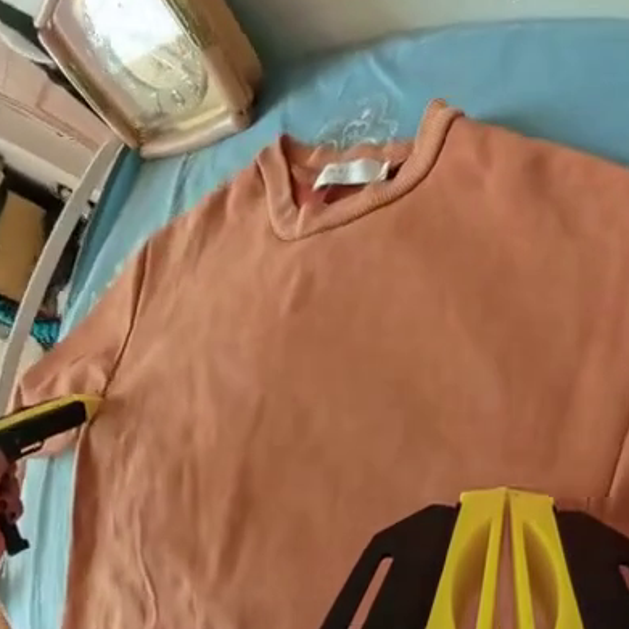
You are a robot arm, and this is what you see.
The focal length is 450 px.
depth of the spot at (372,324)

12.2 inches

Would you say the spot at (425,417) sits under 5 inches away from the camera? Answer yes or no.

no

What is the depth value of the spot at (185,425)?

16.6 inches

